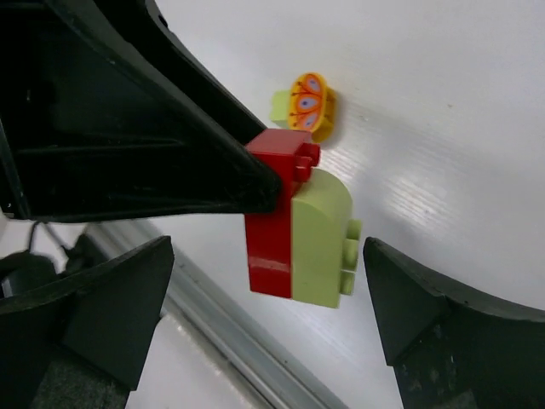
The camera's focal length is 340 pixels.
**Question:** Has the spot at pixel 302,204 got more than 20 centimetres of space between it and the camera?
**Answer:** No

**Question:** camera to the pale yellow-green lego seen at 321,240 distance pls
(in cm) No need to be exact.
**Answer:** 12 centimetres from the camera.

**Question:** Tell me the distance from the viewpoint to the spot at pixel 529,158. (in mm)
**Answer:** The depth is 263 millimetres.

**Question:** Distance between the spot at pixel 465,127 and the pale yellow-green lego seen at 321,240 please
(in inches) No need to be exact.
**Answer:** It comes to 9 inches.

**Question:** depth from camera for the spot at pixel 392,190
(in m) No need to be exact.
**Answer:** About 0.31 metres from the camera.

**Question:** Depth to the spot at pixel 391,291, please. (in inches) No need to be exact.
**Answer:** 4 inches from the camera.

